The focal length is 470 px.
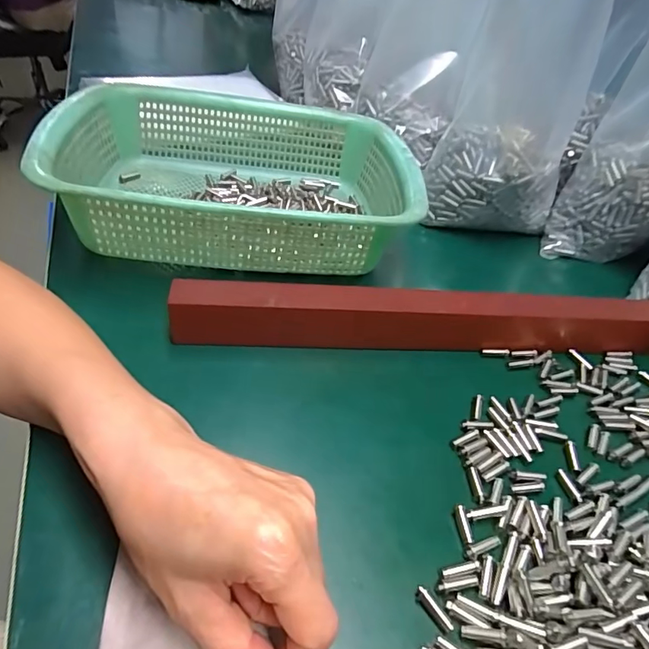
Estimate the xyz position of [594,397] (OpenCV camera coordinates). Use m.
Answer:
(0.190, 0.052, 0.332)

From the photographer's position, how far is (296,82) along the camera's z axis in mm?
707

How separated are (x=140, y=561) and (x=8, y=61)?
253.4 centimetres

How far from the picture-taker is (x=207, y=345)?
33.0 cm

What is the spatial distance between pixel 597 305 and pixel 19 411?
0.388 m

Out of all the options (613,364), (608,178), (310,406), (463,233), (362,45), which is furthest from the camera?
(362,45)

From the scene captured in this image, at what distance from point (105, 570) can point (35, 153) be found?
0.895 feet

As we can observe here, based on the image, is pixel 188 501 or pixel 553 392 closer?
pixel 188 501

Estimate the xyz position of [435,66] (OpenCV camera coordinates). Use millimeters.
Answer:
(114, -267, 487)

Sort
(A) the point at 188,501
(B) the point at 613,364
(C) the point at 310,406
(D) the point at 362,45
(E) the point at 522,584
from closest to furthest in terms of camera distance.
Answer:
(A) the point at 188,501 < (E) the point at 522,584 < (C) the point at 310,406 < (B) the point at 613,364 < (D) the point at 362,45

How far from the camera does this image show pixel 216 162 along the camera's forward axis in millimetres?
507

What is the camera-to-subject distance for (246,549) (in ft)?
0.537

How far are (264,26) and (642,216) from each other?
1153mm

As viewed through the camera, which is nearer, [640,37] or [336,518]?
[336,518]

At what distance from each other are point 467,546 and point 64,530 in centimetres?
19.9

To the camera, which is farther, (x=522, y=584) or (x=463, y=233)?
(x=463, y=233)

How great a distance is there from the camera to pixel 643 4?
43.3cm

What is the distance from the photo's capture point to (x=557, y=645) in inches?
8.01

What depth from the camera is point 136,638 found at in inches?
7.64

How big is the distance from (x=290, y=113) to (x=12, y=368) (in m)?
0.370

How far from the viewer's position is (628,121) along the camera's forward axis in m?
0.437

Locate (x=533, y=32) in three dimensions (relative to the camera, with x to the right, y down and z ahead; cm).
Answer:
(18.6, -26.1, 42.1)

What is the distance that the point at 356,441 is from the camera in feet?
0.956
